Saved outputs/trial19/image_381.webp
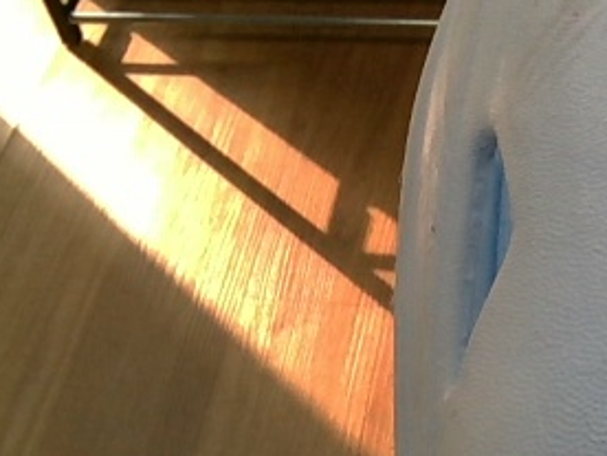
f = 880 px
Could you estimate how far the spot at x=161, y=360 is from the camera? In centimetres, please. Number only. 62.7
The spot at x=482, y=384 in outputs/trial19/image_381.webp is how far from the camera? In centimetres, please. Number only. 7.4
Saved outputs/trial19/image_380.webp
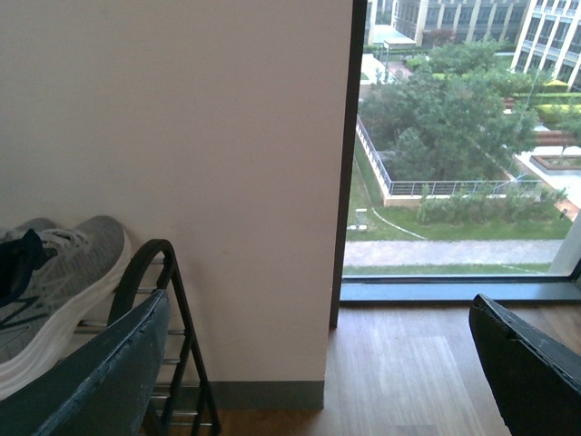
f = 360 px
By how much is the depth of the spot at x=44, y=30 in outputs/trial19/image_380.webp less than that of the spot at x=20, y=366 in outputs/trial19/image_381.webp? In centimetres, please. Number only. 22.5
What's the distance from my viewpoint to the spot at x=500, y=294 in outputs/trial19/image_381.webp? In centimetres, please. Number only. 7.6
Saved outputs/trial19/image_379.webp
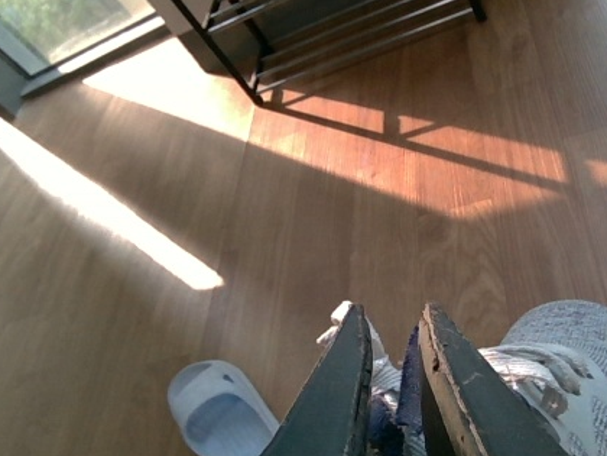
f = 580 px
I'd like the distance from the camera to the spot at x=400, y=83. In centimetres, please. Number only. 99.6
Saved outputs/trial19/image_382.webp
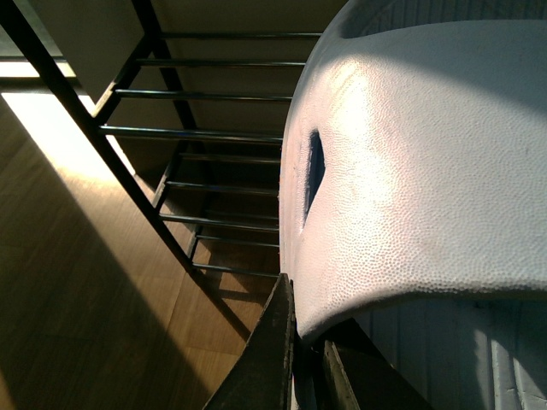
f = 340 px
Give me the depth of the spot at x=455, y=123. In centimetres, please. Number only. 6.5
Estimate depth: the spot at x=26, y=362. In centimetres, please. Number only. 64.0
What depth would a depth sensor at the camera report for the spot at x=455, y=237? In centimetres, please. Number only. 5.7
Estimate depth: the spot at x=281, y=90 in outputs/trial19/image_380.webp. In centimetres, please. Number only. 46.6
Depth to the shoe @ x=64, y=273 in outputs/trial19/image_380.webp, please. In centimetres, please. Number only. 41.3
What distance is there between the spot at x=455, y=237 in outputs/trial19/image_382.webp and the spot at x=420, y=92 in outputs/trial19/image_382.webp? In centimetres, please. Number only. 3.2
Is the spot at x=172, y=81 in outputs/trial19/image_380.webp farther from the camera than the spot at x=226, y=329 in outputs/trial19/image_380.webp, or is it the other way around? spot at x=226, y=329 in outputs/trial19/image_380.webp
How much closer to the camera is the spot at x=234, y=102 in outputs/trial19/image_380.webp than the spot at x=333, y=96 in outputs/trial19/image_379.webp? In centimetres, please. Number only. 60.9
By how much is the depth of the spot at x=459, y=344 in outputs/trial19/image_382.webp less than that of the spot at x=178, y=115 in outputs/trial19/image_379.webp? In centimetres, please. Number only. 121.9
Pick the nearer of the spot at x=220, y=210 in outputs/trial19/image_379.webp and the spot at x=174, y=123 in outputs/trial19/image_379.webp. spot at x=220, y=210 in outputs/trial19/image_379.webp
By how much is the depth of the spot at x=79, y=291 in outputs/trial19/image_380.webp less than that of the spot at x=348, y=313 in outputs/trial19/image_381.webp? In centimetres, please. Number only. 21.6
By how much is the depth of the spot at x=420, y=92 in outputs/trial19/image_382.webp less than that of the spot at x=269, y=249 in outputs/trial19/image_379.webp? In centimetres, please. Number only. 84.2
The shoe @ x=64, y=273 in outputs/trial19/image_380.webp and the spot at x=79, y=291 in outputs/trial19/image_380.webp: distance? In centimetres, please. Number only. 2.8
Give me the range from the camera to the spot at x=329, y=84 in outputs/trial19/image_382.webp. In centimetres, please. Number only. 9.1
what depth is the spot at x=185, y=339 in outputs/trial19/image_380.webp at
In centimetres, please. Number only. 61.1
